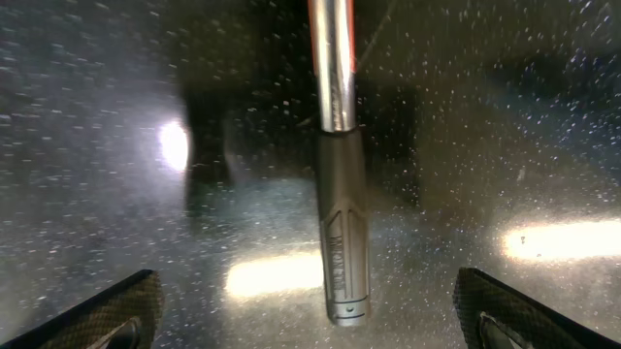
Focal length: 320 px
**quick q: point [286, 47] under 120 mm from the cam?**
yes

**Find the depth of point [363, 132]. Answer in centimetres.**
Close to 9.9 cm.

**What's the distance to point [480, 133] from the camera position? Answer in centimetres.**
Roughly 10.1 cm from the viewpoint.

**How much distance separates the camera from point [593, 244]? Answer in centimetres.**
It's about 12.2 cm away.

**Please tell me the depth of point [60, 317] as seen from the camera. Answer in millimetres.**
Point [60, 317] sits about 67 mm away.

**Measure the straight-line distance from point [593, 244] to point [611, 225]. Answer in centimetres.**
The distance is about 1.0 cm.

